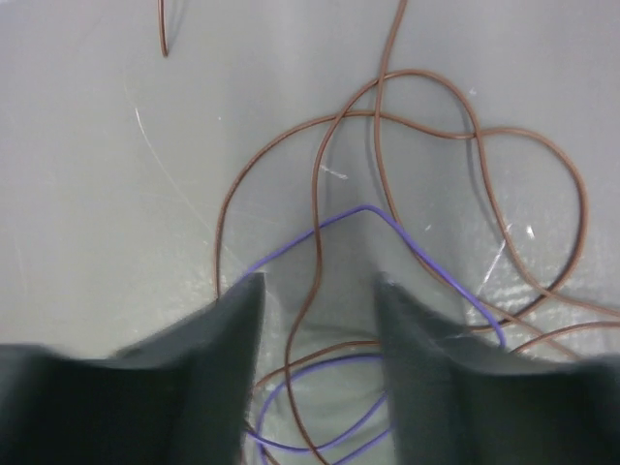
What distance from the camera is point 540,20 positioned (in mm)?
136

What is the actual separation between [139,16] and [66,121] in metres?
0.057

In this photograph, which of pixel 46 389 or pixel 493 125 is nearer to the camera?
pixel 46 389

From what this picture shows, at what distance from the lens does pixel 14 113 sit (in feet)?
0.561

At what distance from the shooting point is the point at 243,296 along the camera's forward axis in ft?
0.373

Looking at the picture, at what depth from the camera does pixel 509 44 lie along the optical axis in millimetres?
138

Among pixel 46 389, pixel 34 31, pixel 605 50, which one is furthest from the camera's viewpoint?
pixel 34 31

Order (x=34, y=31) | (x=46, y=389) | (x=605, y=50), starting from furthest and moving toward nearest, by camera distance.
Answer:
(x=34, y=31), (x=605, y=50), (x=46, y=389)

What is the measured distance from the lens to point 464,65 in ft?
0.463

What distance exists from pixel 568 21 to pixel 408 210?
0.088 metres

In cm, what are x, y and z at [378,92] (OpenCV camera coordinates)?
(2.5, -5.5, 14.6)

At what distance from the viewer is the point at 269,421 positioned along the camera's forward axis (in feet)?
0.545

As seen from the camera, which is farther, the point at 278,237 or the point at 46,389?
the point at 278,237

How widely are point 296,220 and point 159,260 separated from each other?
0.065 metres

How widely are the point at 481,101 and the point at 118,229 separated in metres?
0.160

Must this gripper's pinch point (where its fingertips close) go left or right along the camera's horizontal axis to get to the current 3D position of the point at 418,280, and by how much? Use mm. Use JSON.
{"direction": "right", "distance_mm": 40}

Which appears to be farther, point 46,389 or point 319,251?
point 319,251

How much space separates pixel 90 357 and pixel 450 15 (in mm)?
218

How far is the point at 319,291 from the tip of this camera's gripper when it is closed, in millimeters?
9

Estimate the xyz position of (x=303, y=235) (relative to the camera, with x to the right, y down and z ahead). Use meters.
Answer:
(-0.005, 0.001, 0.156)

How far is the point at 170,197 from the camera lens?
0.535ft

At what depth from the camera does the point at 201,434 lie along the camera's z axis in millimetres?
72

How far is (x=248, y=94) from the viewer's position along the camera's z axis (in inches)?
6.06

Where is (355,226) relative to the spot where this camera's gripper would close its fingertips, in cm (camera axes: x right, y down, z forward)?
(1.5, -2.2, 0.3)

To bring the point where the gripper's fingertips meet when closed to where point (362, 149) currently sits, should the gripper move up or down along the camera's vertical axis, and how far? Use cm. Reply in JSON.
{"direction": "up", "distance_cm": 5.2}

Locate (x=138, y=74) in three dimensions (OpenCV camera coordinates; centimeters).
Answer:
(-7.6, -6.8, 16.0)

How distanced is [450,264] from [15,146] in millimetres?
200
